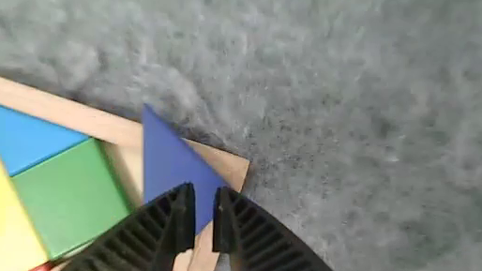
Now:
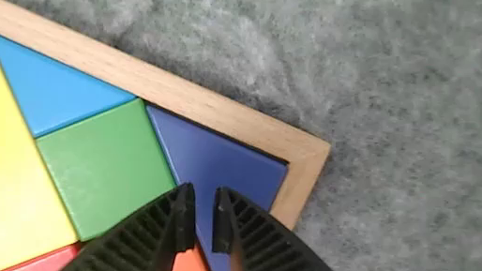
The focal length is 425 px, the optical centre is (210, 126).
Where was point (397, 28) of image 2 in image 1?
[293, 66]
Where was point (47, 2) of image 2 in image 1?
[19, 70]
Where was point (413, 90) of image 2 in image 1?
[313, 112]
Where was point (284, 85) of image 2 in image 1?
[208, 118]
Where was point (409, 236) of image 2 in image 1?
[327, 233]
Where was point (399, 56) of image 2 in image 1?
[298, 87]
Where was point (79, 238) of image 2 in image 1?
[49, 258]
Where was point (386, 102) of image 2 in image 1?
[294, 124]
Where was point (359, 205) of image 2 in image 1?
[284, 211]
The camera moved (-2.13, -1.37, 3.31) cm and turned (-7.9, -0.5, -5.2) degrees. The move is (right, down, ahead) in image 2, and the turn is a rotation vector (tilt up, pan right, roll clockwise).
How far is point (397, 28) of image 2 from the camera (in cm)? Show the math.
Same point in image 1: (293, 66)
Lens distortion: small
Corrected for the turn = (293, 66) rotated by (7.9, 0.5, 5.2) degrees = (307, 13)
Shift in x = 307 - 397 = -90 px
Pixels from centre = 307 - 210 = 97 px
Depth = (focal length * move right - pixels from centre * move ahead) / shift = (425 * (-2.13) - 97 * 3.31) / (-90) = (-905.25 - 321.07) / (-90) = -1226.32 / (-90) = 13.6 cm
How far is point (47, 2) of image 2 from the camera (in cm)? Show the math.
Same point in image 1: (19, 70)
Lens distortion: small
Corrected for the turn = (19, 70) rotated by (7.9, 0.5, 5.2) degrees = (26, -8)
Shift in x = 26 - 47 = -21 px
Pixels from centre = 26 - 210 = -184 px
Depth = (focal length * move right - pixels from centre * move ahead) / shift = (425 * (-2.13) - (-184) * 3.31) / (-21) = (-905.25 - (-609.04)) / (-21) = -296.21 / (-21) = 14.1 cm
